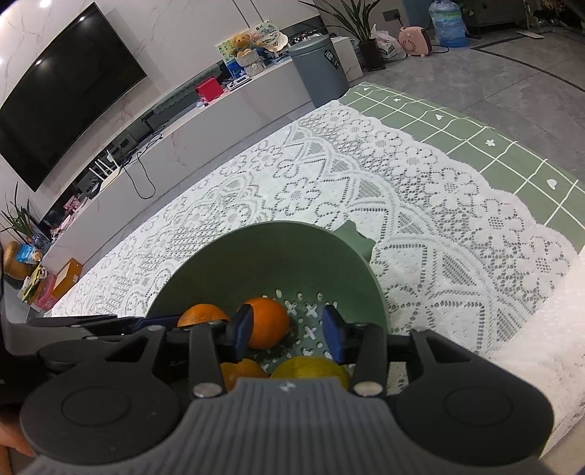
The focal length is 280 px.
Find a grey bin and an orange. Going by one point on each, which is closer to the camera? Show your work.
Grey bin: at (315, 60), depth ≈ 119.1 cm
Orange: at (271, 319), depth ≈ 21.4 cm
Compare the depths: 21.4 < 119.1
Closer: orange
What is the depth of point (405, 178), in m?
0.28
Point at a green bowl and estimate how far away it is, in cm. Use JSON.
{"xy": [303, 266], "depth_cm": 22.4}
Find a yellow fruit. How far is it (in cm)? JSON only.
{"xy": [299, 367], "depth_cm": 15.9}
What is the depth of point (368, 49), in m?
1.44
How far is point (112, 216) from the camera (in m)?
1.58
